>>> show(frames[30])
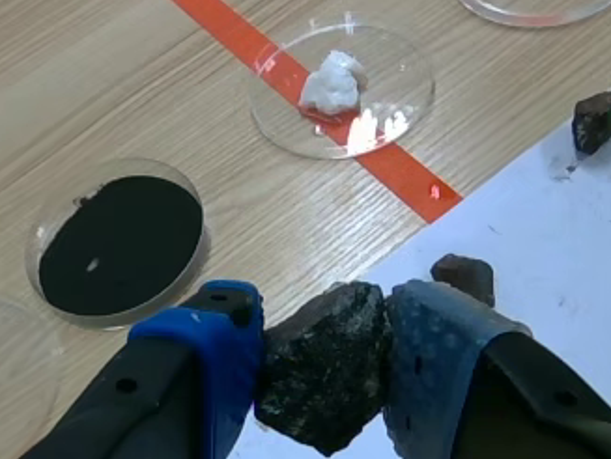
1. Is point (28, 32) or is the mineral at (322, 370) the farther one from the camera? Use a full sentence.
Seen from the camera, of point (28, 32) and the mineral at (322, 370) the further one is point (28, 32).
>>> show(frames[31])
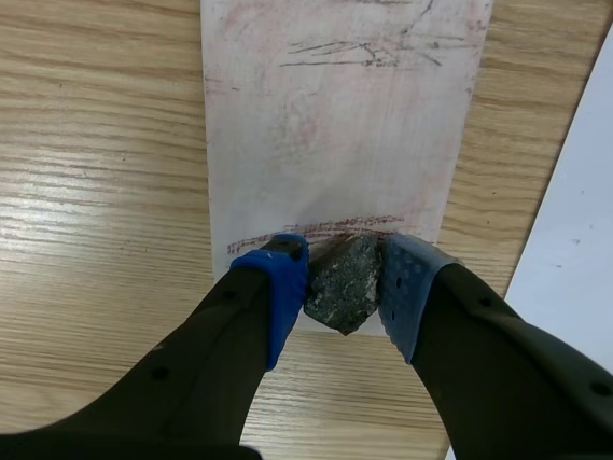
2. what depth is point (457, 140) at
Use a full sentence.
Measured from the camera, point (457, 140) is 10.2 centimetres away.
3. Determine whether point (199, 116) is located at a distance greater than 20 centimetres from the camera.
no
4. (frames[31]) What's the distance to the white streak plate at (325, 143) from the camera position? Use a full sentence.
From where the picture was taken, the white streak plate at (325, 143) is about 10.2 centimetres away.
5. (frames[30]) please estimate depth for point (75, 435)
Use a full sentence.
From the lens, point (75, 435) is about 8.4 centimetres away.
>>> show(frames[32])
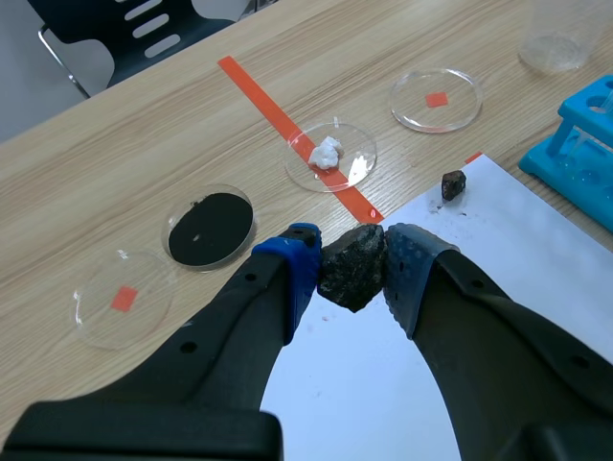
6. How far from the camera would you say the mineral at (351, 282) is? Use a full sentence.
Along the camera's viewing axis, the mineral at (351, 282) is 12.7 centimetres out.
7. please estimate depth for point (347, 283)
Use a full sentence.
The camera is separated from point (347, 283) by 12.8 centimetres.
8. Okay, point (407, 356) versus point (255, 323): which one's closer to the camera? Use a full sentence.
Comparing point (407, 356) and point (255, 323), the smaller distance from the camera belongs to point (255, 323).
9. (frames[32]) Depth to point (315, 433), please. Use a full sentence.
The range from the camera to point (315, 433) is 24.9 centimetres.
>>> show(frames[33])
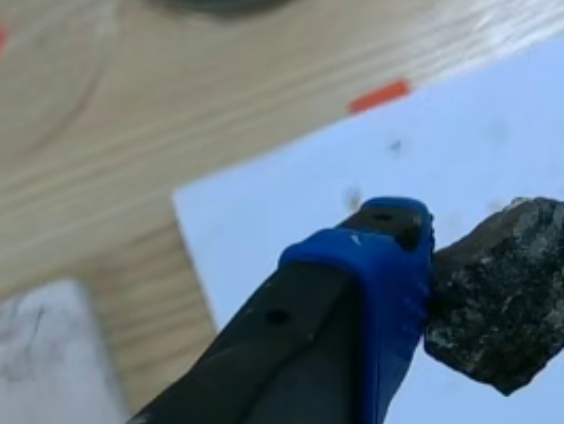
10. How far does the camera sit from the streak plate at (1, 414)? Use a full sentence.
The camera sees the streak plate at (1, 414) at a depth of 23.2 centimetres.
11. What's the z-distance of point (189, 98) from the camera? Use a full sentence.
The camera is separated from point (189, 98) by 26.6 centimetres.
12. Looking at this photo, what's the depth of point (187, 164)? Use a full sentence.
The estimated depth of point (187, 164) from the camera is 25.9 centimetres.
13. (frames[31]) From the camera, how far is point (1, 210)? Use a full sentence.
From the lens, point (1, 210) is about 12.7 centimetres away.
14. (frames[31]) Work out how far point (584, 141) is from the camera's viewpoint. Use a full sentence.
The image puts point (584, 141) at a depth of 11.3 centimetres.
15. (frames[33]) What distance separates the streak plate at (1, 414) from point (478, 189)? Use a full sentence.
In the real scene, the streak plate at (1, 414) and point (478, 189) are separated by 14.5 centimetres, point to point.
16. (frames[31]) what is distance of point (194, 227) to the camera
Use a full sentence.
Measured from the camera, point (194, 227) is 12.7 centimetres away.
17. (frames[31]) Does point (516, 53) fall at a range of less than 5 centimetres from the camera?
no
